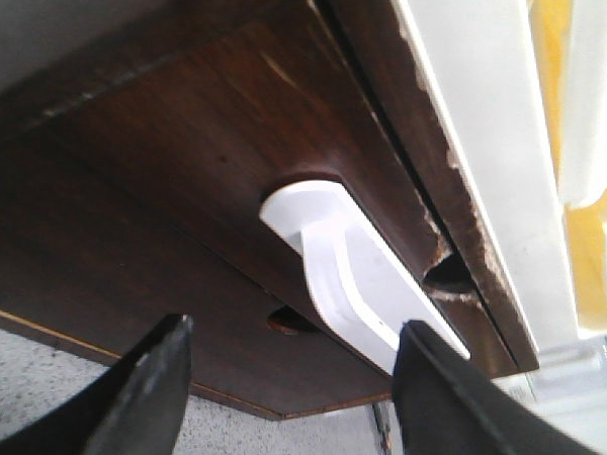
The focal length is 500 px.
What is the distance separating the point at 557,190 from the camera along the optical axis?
0.188 metres

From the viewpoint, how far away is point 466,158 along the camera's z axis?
165 millimetres

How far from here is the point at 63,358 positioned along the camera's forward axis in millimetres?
252

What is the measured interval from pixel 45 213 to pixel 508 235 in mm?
173

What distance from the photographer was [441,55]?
0.430 feet

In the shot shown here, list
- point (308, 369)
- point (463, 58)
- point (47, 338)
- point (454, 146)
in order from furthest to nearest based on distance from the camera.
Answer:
point (308, 369)
point (47, 338)
point (454, 146)
point (463, 58)

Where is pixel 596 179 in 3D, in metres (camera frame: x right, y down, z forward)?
(0.109, -0.018, 0.187)

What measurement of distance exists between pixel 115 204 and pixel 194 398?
0.214 meters

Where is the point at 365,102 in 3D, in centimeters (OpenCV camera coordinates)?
(1.6, -3.3, 13.1)

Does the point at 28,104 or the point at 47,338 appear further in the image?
the point at 47,338

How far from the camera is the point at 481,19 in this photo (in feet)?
0.407

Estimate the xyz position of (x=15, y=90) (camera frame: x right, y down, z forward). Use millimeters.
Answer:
(-70, -33, 120)

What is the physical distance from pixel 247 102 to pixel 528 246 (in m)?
0.147

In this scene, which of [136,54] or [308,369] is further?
[308,369]

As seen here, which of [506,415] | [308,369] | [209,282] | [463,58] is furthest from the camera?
[308,369]

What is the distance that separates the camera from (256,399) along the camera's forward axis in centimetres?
35.8

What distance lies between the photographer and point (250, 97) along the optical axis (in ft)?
0.413

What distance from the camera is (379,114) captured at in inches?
5.31

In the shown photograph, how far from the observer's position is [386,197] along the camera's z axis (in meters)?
0.166

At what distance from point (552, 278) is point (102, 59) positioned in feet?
0.719

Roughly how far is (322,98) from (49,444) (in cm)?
9.6

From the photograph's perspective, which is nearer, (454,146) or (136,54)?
(136,54)

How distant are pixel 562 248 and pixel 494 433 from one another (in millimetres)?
170
